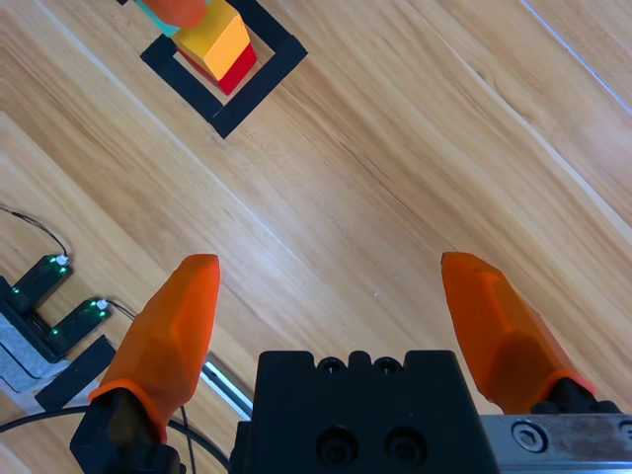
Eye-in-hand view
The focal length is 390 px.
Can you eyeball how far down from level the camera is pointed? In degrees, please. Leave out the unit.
87
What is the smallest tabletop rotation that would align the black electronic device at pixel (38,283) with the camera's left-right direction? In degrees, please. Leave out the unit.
42
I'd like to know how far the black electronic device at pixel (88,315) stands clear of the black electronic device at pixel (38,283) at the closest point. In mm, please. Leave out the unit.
23
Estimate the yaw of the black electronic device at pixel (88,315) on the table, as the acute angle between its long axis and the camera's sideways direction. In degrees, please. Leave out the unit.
40
